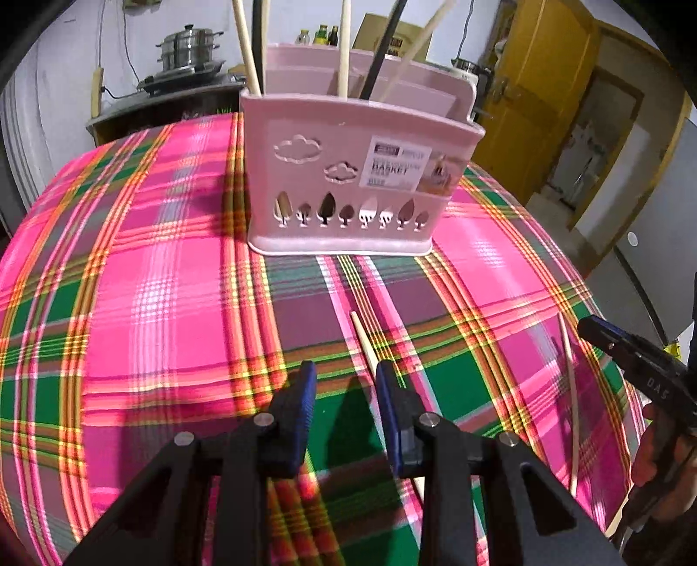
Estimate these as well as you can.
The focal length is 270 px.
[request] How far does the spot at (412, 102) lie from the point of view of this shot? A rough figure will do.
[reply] About 14 cm from the camera.
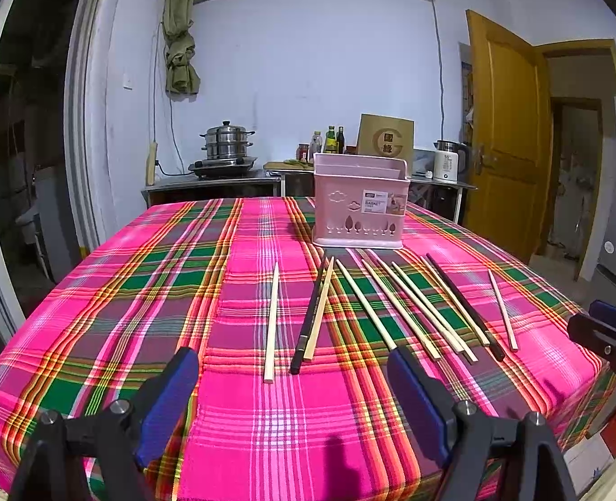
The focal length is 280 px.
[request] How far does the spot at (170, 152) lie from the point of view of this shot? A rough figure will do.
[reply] About 151 cm from the camera.
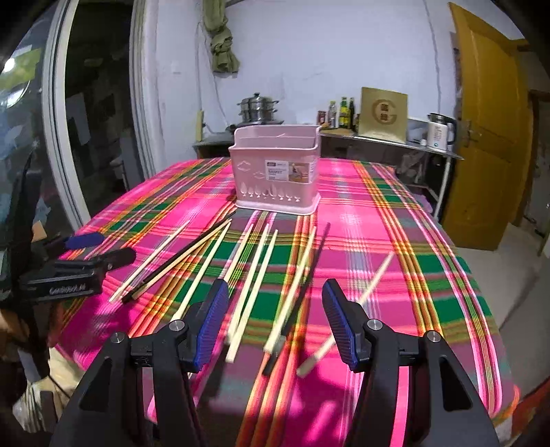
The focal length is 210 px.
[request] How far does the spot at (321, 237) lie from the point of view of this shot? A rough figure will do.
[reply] About 29 cm from the camera.
